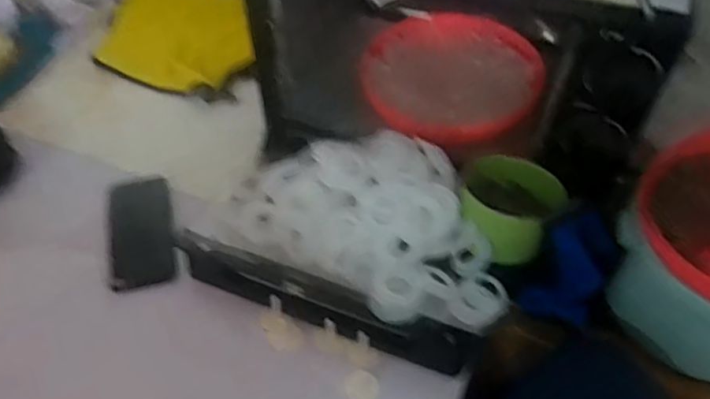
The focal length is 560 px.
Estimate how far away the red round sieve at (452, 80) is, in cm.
74.1
